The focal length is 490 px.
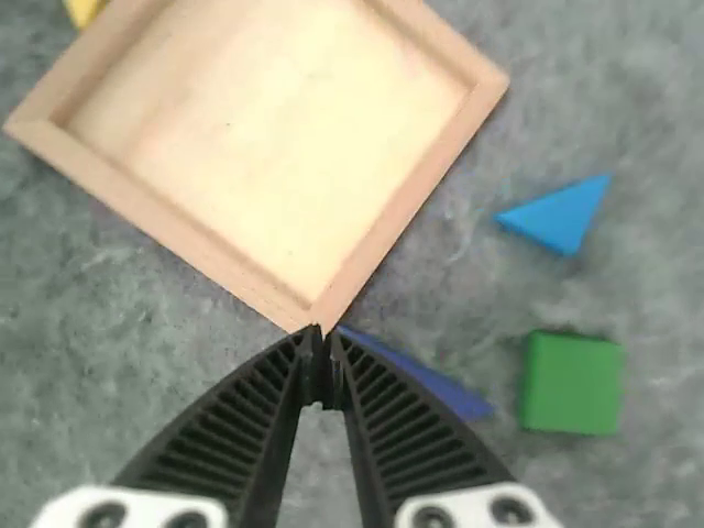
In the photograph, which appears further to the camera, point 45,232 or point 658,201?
point 658,201

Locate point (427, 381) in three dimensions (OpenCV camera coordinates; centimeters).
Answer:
(2.3, 4.2, 17.7)

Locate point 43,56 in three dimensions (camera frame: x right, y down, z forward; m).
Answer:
(-0.107, -0.070, 0.166)

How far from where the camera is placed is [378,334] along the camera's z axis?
0.597 ft

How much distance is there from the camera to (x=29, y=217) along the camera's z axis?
0.536 feet

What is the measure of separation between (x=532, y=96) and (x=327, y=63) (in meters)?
0.08

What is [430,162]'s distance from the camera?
0.18 m

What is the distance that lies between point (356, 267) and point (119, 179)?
84mm

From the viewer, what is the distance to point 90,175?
0.16m

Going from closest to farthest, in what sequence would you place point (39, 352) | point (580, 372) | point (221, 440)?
point (221, 440), point (39, 352), point (580, 372)

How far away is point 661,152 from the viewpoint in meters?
0.20

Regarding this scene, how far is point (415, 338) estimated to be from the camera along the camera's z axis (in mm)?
184

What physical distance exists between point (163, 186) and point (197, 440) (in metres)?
0.11

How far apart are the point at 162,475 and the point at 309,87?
0.14 meters

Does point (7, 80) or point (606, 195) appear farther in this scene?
point (606, 195)

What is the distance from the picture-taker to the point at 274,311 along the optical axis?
0.17m

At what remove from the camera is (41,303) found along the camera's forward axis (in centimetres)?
16.3

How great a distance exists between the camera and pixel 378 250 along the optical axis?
0.585 ft

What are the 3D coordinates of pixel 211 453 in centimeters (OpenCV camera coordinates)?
(-2.6, 3.2, 8.5)

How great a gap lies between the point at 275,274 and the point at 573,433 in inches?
5.11

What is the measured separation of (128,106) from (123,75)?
1.1 cm

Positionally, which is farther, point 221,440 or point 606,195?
point 606,195

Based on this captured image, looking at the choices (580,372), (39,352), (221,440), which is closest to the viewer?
(221,440)
